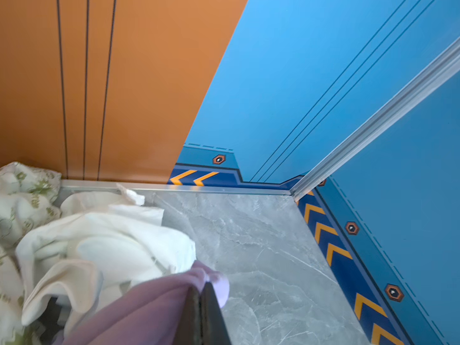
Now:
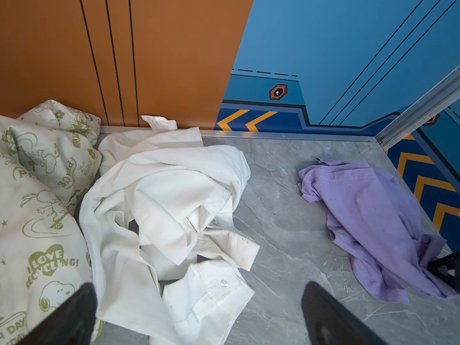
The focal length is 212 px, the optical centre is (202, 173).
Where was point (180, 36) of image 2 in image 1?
[145, 119]
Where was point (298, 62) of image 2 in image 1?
[233, 141]
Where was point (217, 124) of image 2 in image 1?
[170, 179]
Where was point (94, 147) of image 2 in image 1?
[54, 204]
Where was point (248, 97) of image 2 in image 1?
[195, 161]
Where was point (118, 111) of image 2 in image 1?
[79, 165]
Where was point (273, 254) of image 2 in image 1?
hidden
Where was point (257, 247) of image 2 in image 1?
hidden
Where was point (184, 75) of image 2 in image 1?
[144, 144]
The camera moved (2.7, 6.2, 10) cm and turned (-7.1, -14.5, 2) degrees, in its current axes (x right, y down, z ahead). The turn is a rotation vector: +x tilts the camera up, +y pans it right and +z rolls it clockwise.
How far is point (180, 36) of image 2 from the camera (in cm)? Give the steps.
In image 1: (145, 119)
Lens distortion: small, but non-square pixels can throw off triangulation
Depth by eye ≈ 39.5 cm
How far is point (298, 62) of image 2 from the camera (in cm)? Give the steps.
In image 1: (233, 141)
Lens distortion: small, but non-square pixels can throw off triangulation
Depth by eye ≈ 47.1 cm
